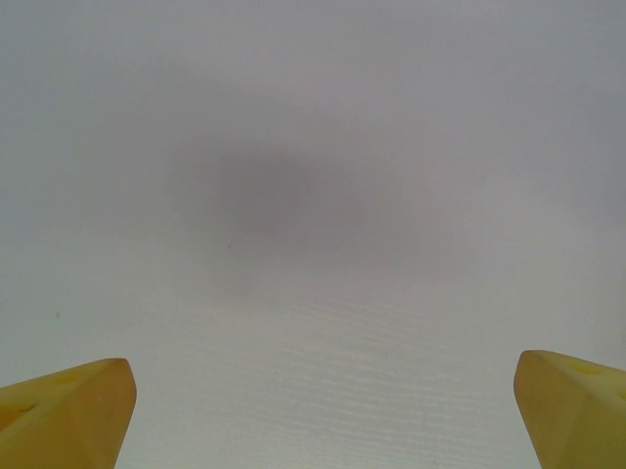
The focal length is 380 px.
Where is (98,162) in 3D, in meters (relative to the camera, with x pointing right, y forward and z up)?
(-0.121, 0.218, 0.041)

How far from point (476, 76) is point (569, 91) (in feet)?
0.242

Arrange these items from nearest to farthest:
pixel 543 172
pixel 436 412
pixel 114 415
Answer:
pixel 114 415 < pixel 436 412 < pixel 543 172

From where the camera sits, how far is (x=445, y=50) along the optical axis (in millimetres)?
268

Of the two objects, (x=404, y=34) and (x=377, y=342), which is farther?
(x=404, y=34)

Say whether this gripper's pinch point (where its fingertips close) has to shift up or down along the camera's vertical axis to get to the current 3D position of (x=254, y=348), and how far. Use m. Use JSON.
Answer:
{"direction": "down", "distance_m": 0.028}

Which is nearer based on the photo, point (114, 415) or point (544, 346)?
point (114, 415)

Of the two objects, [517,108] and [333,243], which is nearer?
[333,243]

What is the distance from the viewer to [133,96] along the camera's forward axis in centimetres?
22.8

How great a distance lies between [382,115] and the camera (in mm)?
250

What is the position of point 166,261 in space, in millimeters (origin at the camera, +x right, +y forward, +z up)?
(-80, 213, -15)

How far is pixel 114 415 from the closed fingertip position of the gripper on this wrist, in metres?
0.048

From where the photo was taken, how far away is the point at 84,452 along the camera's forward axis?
0.077 metres

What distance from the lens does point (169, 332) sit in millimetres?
206

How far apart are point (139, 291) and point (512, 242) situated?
0.228 meters

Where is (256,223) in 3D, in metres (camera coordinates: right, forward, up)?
(-0.031, 0.225, 0.007)

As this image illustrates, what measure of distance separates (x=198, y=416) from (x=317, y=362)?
0.069 metres

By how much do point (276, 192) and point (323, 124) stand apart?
0.179ft

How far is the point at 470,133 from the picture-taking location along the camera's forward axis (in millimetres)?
258

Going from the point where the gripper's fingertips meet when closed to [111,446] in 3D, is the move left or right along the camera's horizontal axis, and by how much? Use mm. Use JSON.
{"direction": "left", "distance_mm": 47}

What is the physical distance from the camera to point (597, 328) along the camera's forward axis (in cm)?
24.4

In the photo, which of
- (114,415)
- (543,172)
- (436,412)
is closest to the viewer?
(114,415)

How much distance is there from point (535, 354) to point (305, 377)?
0.146 m

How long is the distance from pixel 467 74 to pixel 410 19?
0.056 meters

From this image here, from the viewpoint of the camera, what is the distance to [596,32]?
292 millimetres

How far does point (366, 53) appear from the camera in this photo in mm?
258

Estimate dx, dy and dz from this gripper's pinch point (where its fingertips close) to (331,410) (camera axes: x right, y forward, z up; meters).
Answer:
(0.010, 0.117, -0.062)
